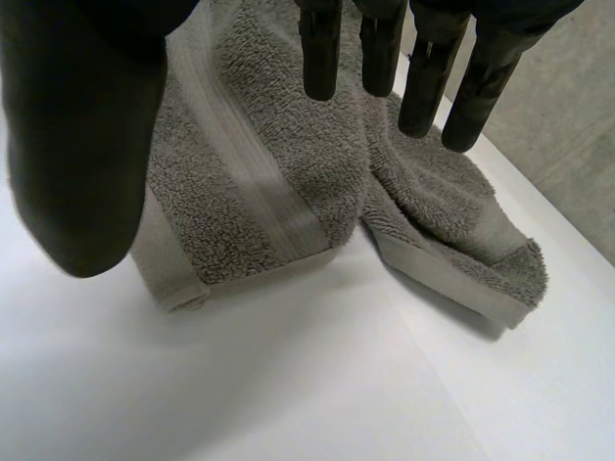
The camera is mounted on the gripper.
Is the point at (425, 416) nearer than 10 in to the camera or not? Yes
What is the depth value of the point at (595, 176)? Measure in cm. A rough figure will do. 59 cm or so.
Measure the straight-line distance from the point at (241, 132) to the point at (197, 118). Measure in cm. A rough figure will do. About 3 cm apart.
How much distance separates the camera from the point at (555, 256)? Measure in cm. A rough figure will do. 47 cm from the camera.
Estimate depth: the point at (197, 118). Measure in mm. 237 mm or so.
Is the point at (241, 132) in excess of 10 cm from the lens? Yes
